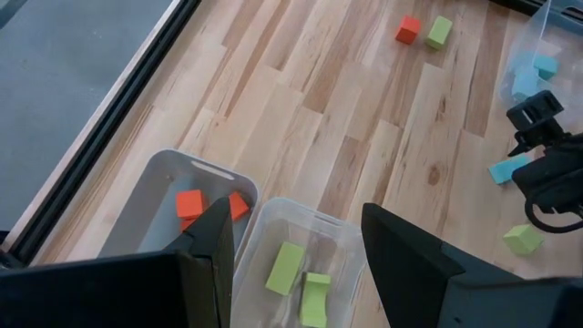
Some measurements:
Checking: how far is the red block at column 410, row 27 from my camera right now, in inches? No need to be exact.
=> 20 in
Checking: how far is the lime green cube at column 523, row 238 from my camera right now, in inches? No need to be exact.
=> 16 in
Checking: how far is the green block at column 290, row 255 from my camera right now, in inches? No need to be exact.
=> 15 in
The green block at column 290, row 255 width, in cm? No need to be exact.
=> 3 cm
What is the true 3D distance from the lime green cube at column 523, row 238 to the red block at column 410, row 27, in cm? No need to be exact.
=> 38 cm
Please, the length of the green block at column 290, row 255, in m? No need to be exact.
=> 0.06 m
